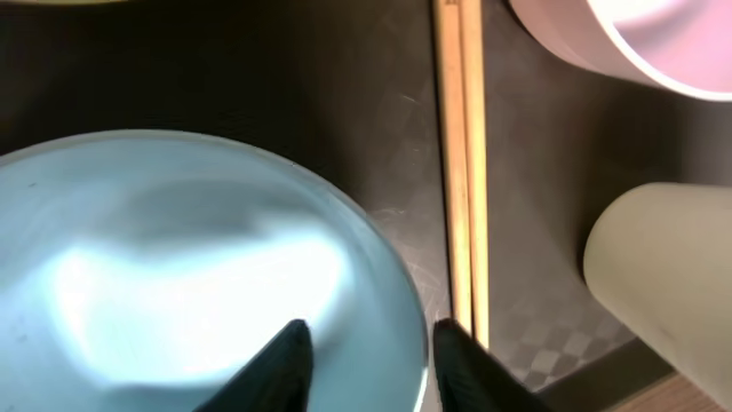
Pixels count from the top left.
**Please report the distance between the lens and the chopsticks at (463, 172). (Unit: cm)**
13.2

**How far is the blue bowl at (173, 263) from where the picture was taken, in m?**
0.121

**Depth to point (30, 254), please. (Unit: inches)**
3.8

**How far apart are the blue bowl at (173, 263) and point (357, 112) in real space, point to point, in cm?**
7.8

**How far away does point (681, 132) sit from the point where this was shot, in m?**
0.152

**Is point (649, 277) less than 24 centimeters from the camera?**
yes

